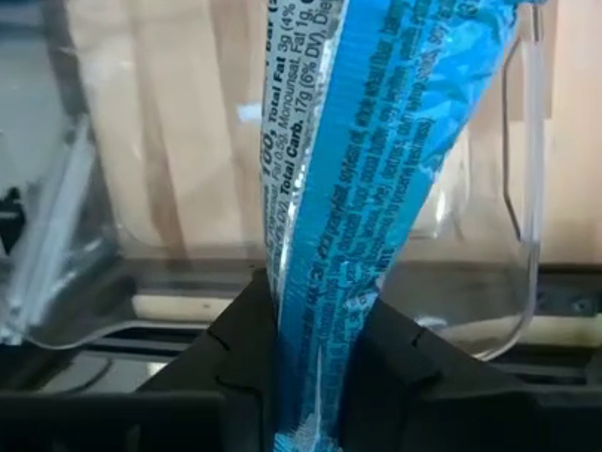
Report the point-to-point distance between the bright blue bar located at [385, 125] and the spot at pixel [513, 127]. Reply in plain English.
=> The Euclidean distance from the bright blue bar located at [385, 125] to the spot at pixel [513, 127] measures 0.235 meters.
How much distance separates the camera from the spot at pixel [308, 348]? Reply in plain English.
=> The spot at pixel [308, 348] sits 0.074 meters from the camera.
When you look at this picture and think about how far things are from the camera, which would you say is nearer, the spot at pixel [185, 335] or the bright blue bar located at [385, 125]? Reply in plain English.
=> Of the spot at pixel [185, 335] and the bright blue bar located at [385, 125], nearest the camera position is the bright blue bar located at [385, 125].
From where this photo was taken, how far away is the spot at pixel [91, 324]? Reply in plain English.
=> Looking through the camera, the spot at pixel [91, 324] is about 0.300 meters away.
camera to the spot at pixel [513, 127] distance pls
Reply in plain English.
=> Seen from the camera, the spot at pixel [513, 127] lies at a depth of 0.267 meters.
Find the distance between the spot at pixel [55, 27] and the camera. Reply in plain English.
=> The range from the camera to the spot at pixel [55, 27] is 0.296 meters.
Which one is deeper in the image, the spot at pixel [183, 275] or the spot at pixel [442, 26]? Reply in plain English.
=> When the spot at pixel [442, 26] and the spot at pixel [183, 275] are compared by camera distance, the farther is the spot at pixel [183, 275].
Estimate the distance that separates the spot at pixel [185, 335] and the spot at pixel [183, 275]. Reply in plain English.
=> The Euclidean distance from the spot at pixel [185, 335] to the spot at pixel [183, 275] measures 0.046 meters.
